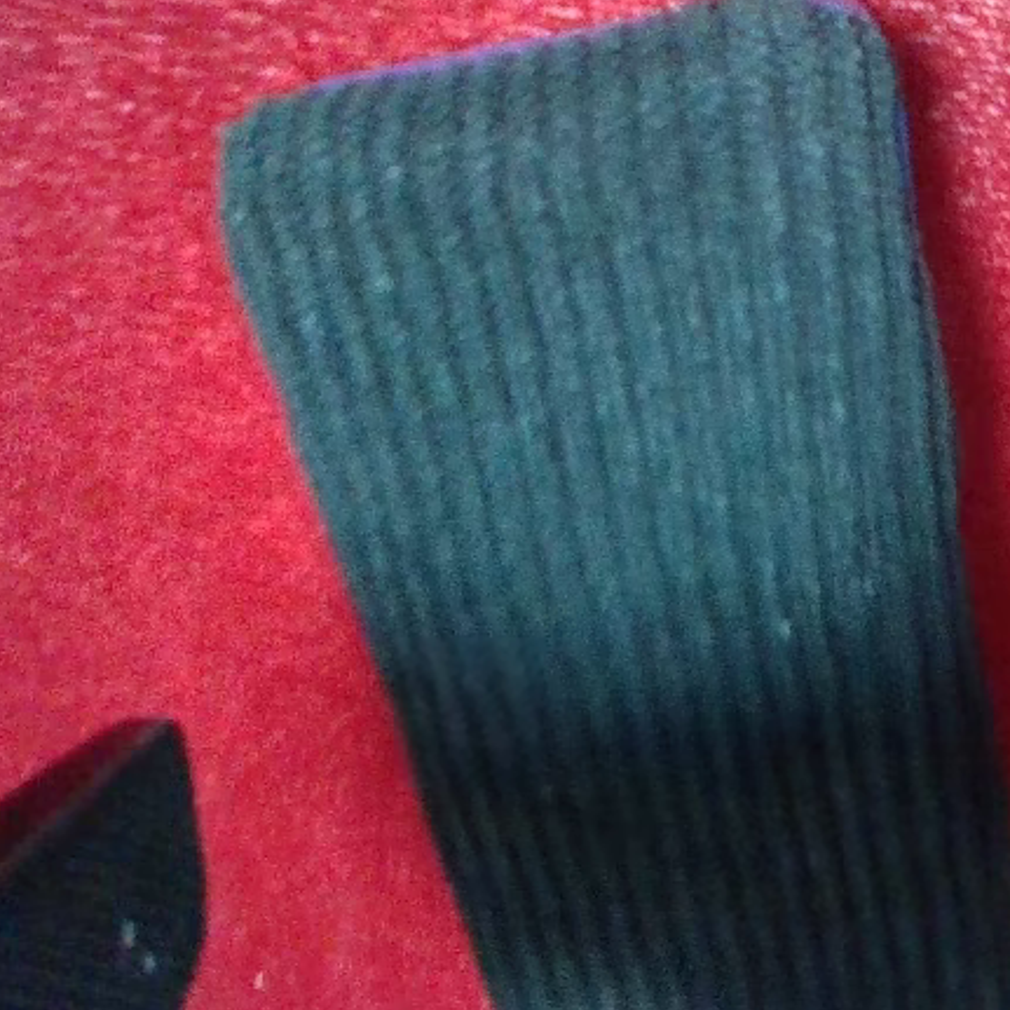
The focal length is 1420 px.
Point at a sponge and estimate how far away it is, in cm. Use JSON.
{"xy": [587, 291], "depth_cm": 10.9}
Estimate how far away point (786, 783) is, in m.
0.12
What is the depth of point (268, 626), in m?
0.16
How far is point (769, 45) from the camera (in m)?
0.10
